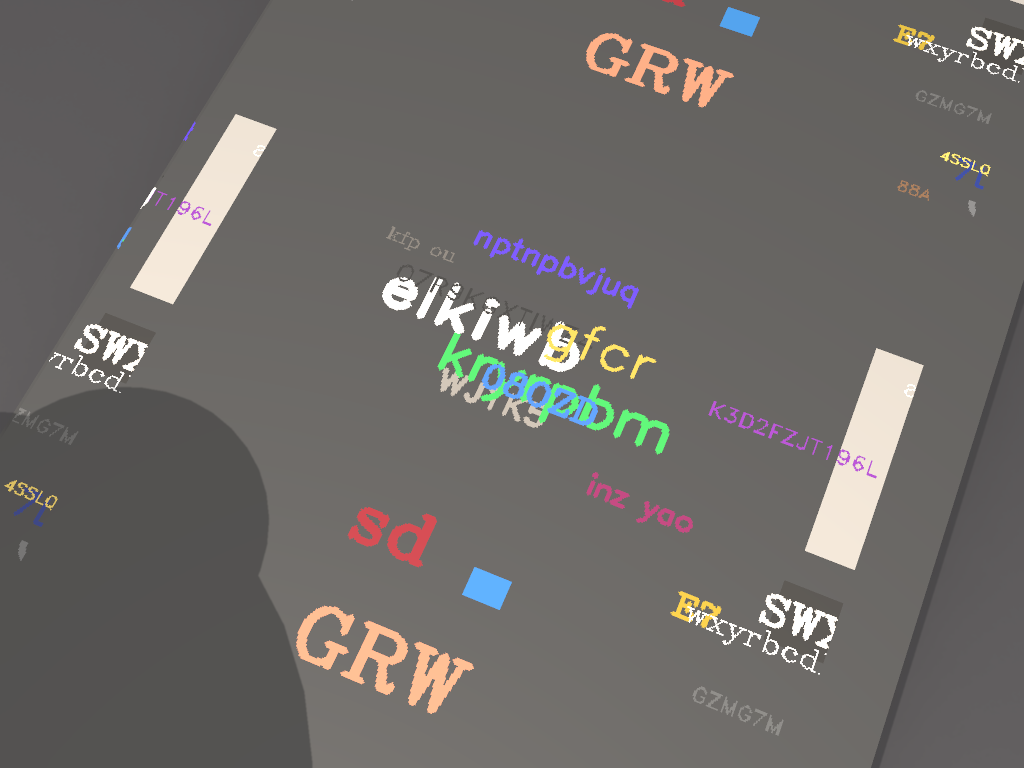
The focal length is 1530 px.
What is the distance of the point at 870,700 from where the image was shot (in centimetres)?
22.7

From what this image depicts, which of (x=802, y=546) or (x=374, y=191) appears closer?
(x=802, y=546)

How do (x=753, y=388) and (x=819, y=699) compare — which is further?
(x=753, y=388)

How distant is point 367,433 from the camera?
245 mm

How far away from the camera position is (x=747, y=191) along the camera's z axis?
0.266m

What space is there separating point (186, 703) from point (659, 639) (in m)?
0.071

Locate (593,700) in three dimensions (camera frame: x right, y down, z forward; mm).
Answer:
(12, 47, 227)

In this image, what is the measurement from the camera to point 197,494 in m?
0.240

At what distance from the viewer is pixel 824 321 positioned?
255 mm

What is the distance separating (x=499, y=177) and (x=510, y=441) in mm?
50

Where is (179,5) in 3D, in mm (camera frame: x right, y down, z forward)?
(-65, -73, 297)

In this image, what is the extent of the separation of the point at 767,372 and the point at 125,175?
12.2cm

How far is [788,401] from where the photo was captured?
248mm

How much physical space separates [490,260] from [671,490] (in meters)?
0.051

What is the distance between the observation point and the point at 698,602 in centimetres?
23.3

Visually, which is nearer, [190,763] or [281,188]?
[190,763]

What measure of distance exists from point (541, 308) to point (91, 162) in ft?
0.297

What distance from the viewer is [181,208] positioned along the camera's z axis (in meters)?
0.263

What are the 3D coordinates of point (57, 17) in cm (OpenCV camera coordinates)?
(-8.8, -7.1, 29.5)

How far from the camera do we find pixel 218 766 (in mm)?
221

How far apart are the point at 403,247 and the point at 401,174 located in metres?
0.015
